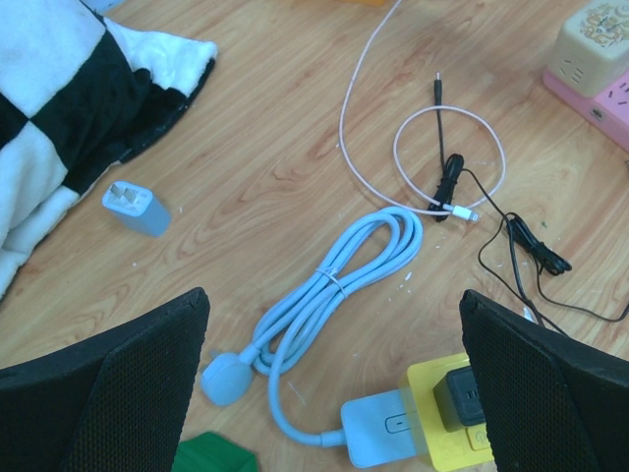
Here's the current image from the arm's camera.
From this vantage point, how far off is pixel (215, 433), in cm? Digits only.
32.0

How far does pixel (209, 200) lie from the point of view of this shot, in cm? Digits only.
40.8

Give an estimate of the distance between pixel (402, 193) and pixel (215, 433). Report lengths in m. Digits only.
0.256

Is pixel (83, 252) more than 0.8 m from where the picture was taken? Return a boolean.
False

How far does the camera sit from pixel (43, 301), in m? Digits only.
0.377

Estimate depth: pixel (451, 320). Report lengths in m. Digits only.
0.341

